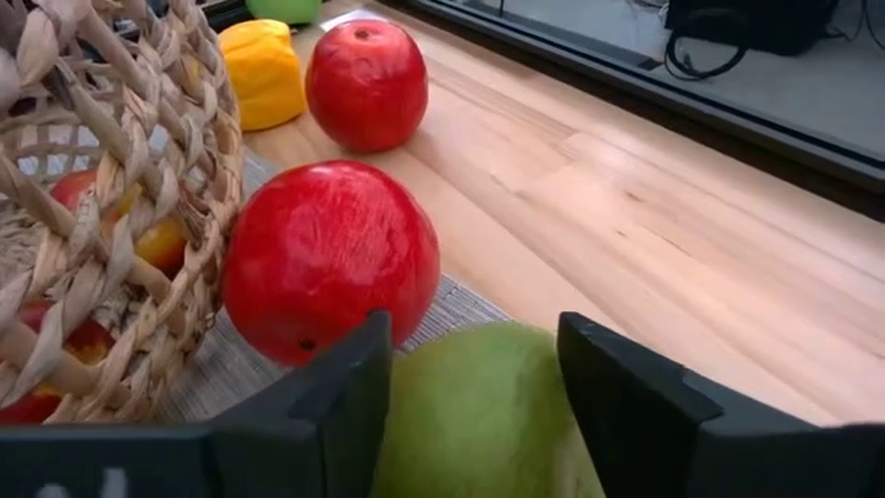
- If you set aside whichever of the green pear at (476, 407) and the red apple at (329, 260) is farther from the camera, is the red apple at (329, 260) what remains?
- no
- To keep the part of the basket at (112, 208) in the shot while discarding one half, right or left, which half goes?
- right
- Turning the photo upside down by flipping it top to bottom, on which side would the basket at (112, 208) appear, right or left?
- left
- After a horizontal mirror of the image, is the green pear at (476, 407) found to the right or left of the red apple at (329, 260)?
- left
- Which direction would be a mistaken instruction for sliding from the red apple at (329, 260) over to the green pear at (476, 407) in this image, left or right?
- left
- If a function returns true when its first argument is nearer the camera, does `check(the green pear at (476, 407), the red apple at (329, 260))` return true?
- yes
